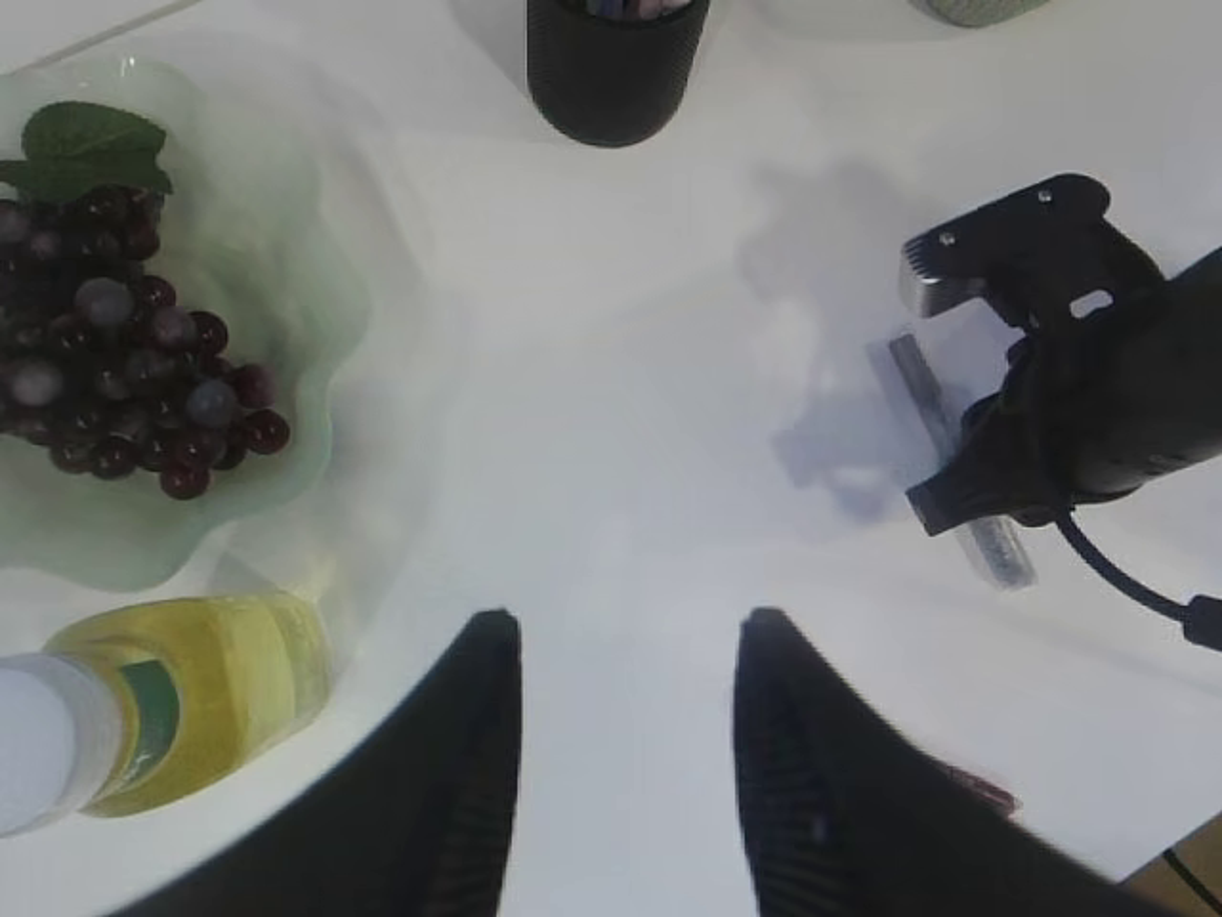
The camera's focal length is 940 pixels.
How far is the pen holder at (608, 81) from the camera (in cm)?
45.0
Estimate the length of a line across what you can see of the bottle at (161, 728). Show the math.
True size ≈ 5.8 cm
Opposite edges: (141, 607), (173, 799)
Size in pixels = √((173 − 141)² + (799 − 607)²) = 195 px
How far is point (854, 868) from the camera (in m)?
0.07
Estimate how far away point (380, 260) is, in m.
0.45
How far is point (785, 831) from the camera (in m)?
0.09
